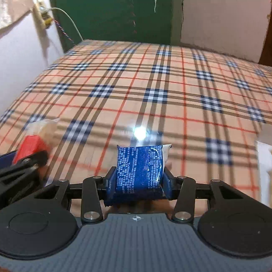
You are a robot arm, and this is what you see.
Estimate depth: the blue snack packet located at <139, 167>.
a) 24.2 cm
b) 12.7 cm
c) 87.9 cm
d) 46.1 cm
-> b) 12.7 cm
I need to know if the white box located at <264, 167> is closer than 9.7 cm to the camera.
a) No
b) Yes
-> a) No
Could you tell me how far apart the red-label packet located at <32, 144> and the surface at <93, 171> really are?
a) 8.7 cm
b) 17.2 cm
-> a) 8.7 cm
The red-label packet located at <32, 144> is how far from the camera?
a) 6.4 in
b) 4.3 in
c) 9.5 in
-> a) 6.4 in
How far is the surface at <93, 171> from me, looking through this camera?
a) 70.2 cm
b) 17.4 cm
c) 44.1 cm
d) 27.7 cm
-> b) 17.4 cm
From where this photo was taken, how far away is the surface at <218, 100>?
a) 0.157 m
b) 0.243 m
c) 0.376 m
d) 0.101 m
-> b) 0.243 m
